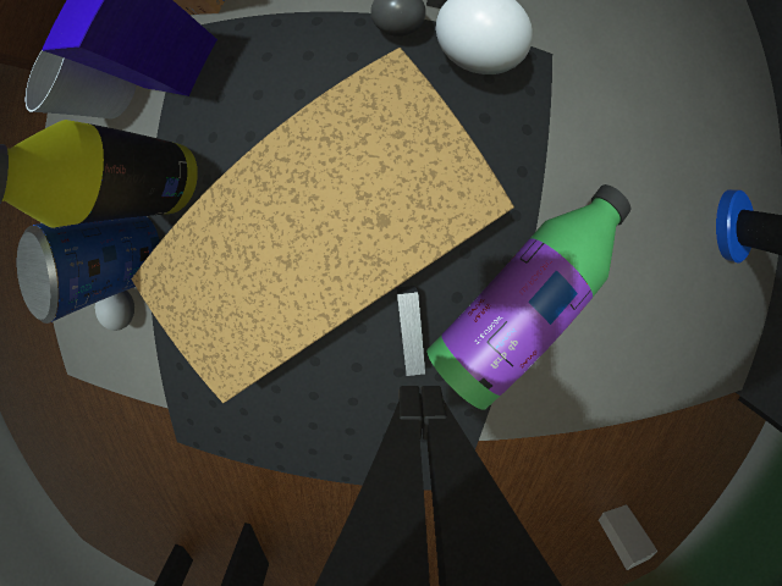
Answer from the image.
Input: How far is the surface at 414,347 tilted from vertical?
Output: 90 deg
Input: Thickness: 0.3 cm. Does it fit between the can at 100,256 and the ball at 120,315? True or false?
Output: true
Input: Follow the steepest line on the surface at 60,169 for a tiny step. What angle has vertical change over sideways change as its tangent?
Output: 63 deg
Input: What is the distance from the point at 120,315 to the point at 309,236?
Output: 20.5 cm
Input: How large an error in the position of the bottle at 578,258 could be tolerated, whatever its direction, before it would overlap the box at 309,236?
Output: 3.0 cm
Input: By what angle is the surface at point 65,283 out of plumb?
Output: 0 deg
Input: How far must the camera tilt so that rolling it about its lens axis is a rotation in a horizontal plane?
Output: 15 deg
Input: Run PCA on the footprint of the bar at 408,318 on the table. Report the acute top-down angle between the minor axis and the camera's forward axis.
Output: 83 deg
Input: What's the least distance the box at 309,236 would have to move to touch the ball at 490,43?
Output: 3.1 cm
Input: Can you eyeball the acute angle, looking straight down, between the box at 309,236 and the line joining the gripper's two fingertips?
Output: 34 deg
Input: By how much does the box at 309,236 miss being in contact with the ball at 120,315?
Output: 5.0 cm
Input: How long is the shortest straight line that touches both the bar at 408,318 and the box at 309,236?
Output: 1.1 cm
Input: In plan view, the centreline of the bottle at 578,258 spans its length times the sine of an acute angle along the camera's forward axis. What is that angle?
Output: 49 deg
